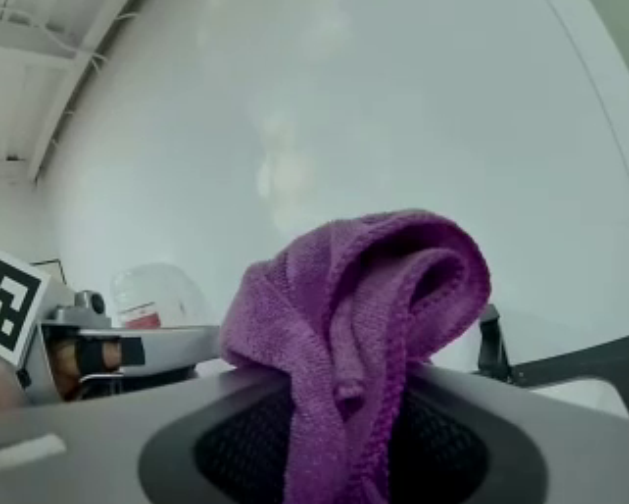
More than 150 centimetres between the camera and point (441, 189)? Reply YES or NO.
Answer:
NO
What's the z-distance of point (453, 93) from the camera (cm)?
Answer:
Roughly 58.0 centimetres from the viewpoint.
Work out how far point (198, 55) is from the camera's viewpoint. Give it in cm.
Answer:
103.5 centimetres from the camera.
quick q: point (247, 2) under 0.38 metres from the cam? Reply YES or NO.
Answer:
NO
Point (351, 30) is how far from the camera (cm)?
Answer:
It's 68.1 centimetres away.
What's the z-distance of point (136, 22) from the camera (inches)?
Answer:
The camera is 51.8 inches from point (136, 22).
